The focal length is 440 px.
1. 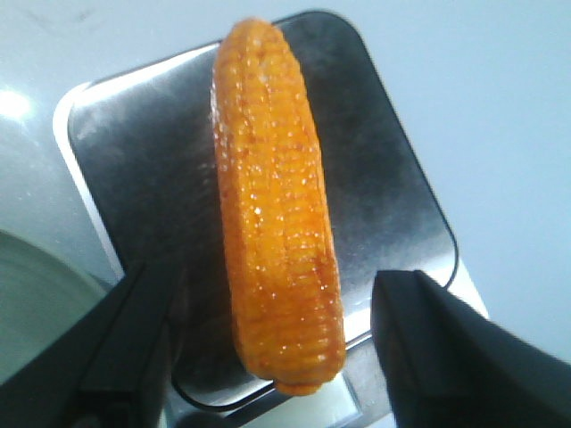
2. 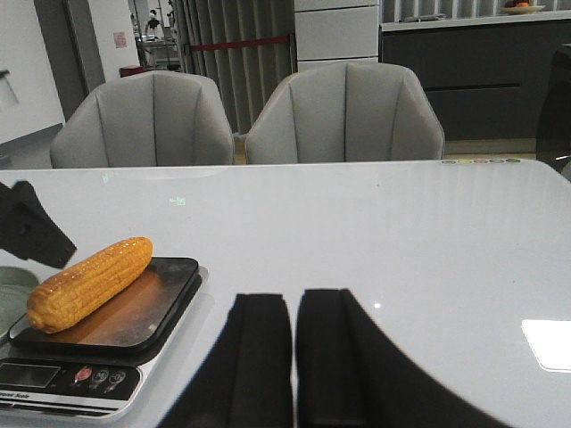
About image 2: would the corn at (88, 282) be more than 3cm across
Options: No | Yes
Yes

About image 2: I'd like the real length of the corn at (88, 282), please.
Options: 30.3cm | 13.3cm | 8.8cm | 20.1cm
13.3cm

